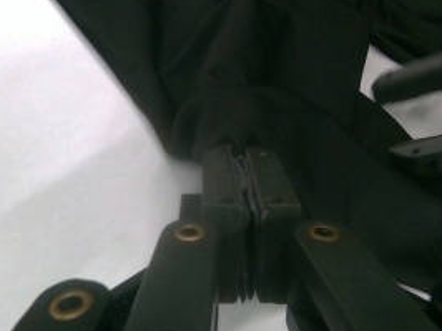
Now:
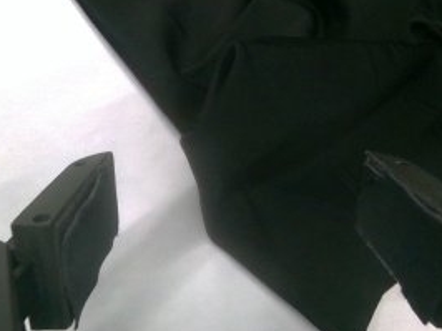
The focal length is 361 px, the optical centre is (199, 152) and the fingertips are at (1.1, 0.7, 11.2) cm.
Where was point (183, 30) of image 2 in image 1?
[161, 31]
